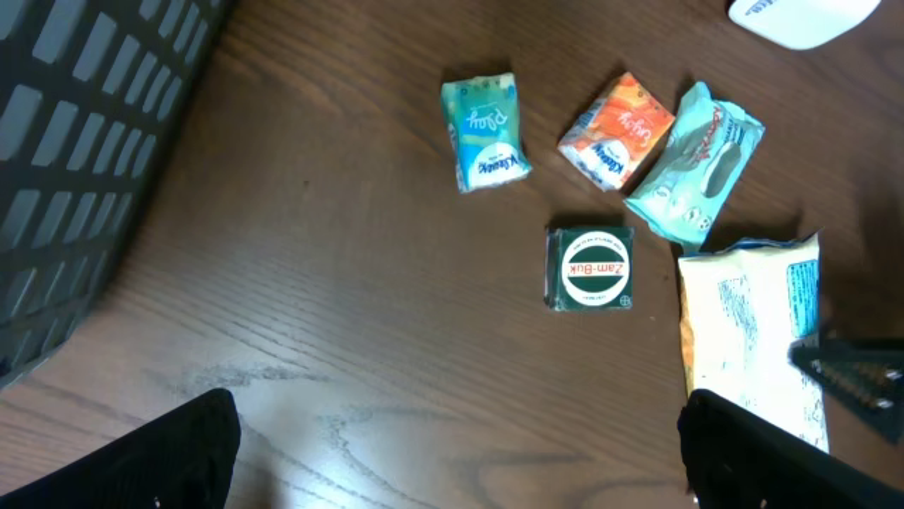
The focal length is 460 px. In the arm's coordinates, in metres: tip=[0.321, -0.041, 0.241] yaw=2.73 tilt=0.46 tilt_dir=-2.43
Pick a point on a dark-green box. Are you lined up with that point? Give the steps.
Dark-green box: at (588, 252)
Spot straight below the gripper: (384, 286)
Error right in the image ~ 0.148 m
Error up in the image ~ 0.026 m
Image right, in the arm's axes = (cos(yaw), sin(yaw)) = (cos(2.73), sin(2.73)) = (-0.916, 0.400)
Image up, in the arm's axes = (-sin(yaw), cos(yaw)) = (-0.400, -0.916)
Move = error right * image right + error up * image up = 0.148 * (-0.916, 0.400) + 0.026 * (-0.400, -0.916) = (-0.146, 0.035) m
New position = tip + move = (0.321, -0.041) + (-0.146, 0.035) = (0.175, -0.006) m
Length of the move = sqrt((-0.146)**2 + 0.035**2) = 0.150 m
Lined up (within 0.02 m)? 0.150 >= 0.02, so no
